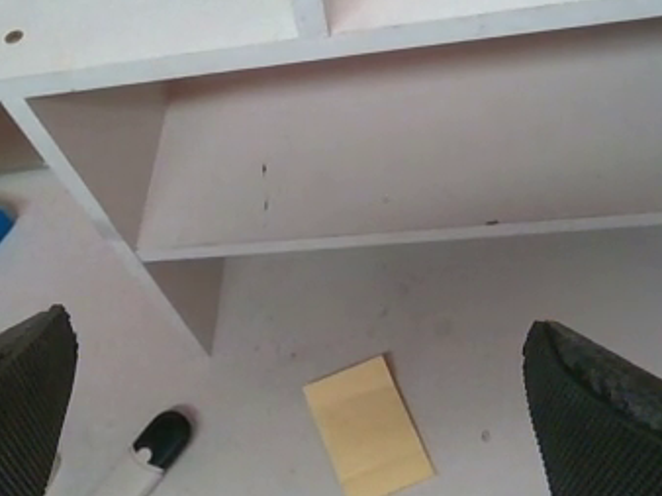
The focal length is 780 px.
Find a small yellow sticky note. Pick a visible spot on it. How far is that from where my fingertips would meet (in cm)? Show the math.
Where the fingertips would meet: at (299, 332), depth ~ 14.9 cm
Small yellow sticky note: at (359, 410), depth ~ 45.2 cm
Forward = object depth - fingertip depth = 45.2 - 14.9 = 30.3 cm
Right of the fingertips ~ 3.2 cm
Down from the fingertips ~ 8.1 cm
Total distance = sqrt(forward**2 + right**2 + down**2) = sqrt(30.3**2 + 3.2**2 + 8.1**2) = 31.5 cm
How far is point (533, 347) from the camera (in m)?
0.146
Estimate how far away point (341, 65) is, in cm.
44.6
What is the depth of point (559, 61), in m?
0.412
